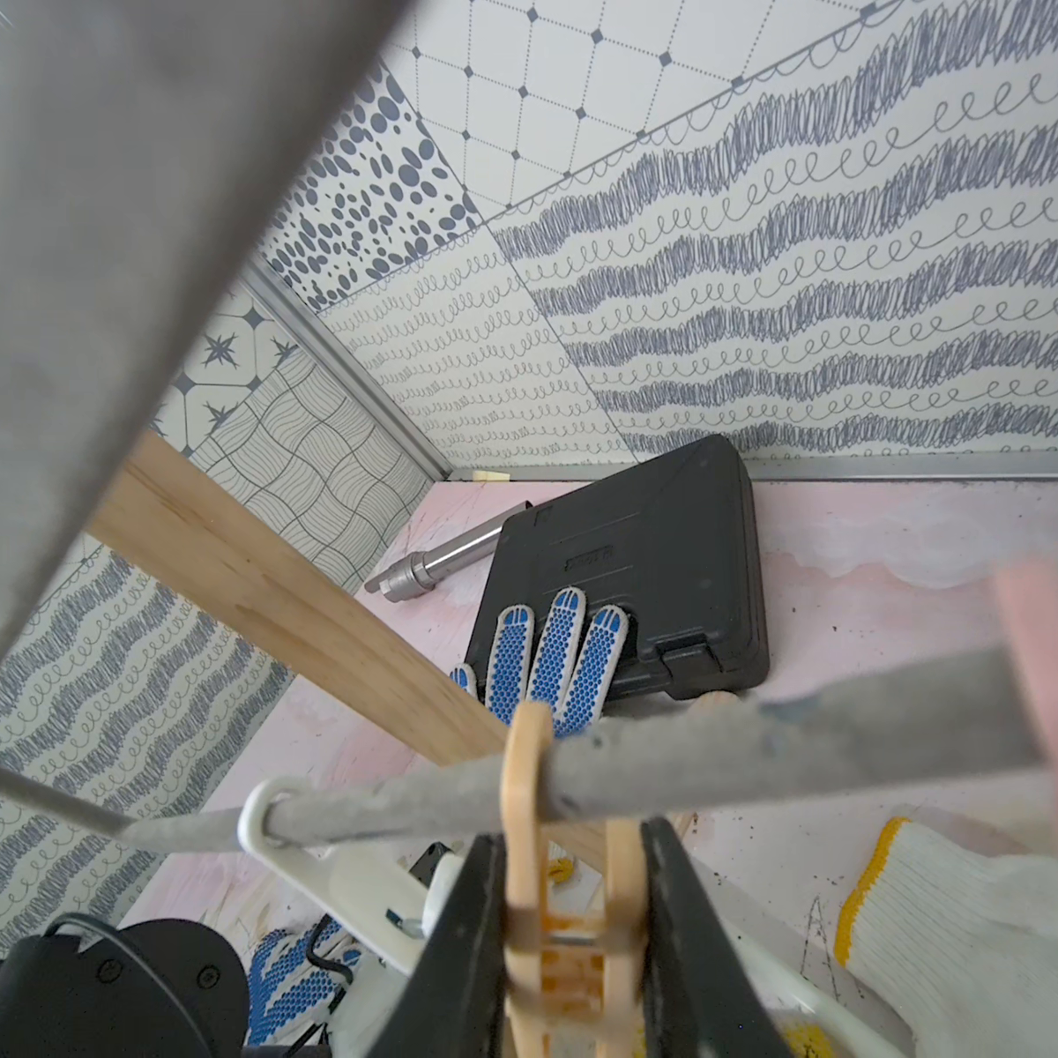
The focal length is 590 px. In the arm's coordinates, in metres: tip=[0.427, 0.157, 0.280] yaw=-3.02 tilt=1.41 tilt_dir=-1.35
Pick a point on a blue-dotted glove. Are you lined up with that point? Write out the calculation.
Blue-dotted glove: at (570, 685)
Spot straight below the gripper: (569, 854)
Error right in the picture ≈ -0.122 m
Error up in the picture ≈ 0.215 m
Picture right, in the arm's axes = (cos(yaw), sin(yaw)) = (cos(-3.02), sin(-3.02)) = (-0.993, -0.121)
Picture up, in the arm's axes = (-sin(yaw), cos(yaw)) = (0.121, -0.993)
Move = error right × picture right + error up × picture up = -0.122 × (-0.993, -0.121) + 0.215 × (0.121, -0.993) = (0.147, -0.199) m
Goal = tip + move = (0.427, 0.157) + (0.147, -0.199) = (0.574, -0.042) m
Length of the move = √(0.147² + (-0.199)²) = 0.247 m
Lined up (within 0.02 m)? 0.247 ≥ 0.02, so no
